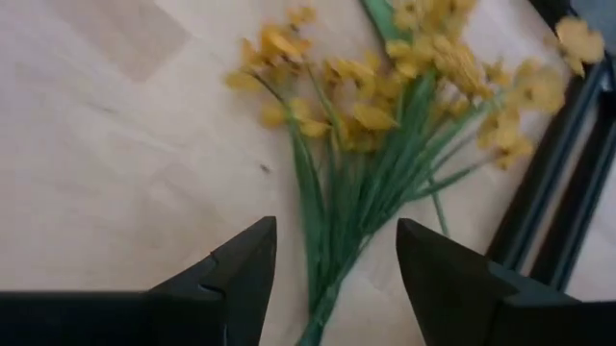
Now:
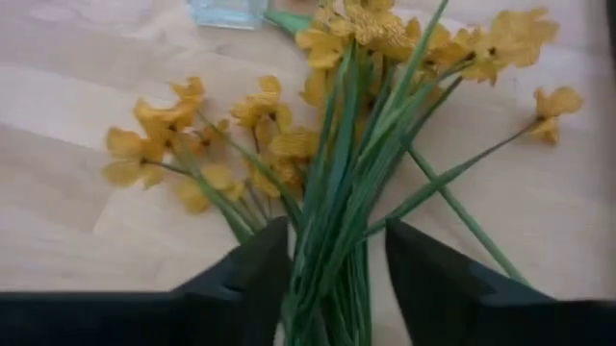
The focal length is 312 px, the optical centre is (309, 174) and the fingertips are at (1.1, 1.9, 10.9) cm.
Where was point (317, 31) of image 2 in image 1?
[404, 45]
